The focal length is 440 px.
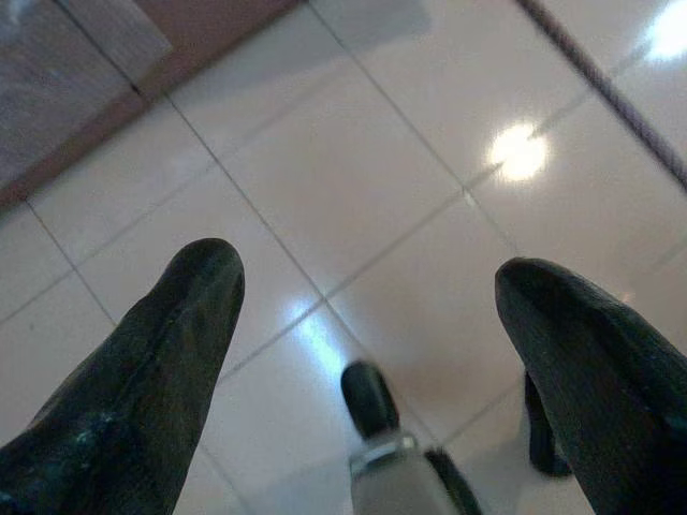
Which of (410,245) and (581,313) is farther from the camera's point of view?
(410,245)

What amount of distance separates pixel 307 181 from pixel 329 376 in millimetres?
318

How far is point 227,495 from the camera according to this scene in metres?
0.672

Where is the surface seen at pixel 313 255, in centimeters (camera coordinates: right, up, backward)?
(-5.2, 0.0, -70.7)

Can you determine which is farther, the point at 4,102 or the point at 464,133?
the point at 464,133

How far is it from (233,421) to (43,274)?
0.405 meters

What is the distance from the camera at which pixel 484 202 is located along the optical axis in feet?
2.316

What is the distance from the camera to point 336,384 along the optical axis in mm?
682

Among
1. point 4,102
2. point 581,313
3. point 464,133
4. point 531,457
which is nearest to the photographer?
point 581,313

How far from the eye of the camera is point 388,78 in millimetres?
733

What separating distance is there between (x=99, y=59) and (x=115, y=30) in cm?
4.9

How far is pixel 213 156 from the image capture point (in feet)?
2.397

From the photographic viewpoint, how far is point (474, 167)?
71.2cm

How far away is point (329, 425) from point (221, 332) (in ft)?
2.089

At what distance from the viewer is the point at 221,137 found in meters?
0.733

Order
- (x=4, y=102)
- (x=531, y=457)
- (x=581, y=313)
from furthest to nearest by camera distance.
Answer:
(x=531, y=457) → (x=4, y=102) → (x=581, y=313)

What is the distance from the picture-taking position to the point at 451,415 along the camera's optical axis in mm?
672

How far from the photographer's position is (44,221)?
0.732 meters

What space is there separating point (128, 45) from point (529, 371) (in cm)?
66.8

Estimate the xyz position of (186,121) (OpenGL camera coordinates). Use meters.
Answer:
(-0.272, 0.230, -0.738)

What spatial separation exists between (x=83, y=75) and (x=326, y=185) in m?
0.372

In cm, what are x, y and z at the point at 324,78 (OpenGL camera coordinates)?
(-3.6, 30.3, -73.7)

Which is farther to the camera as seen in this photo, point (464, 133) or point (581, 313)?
point (464, 133)
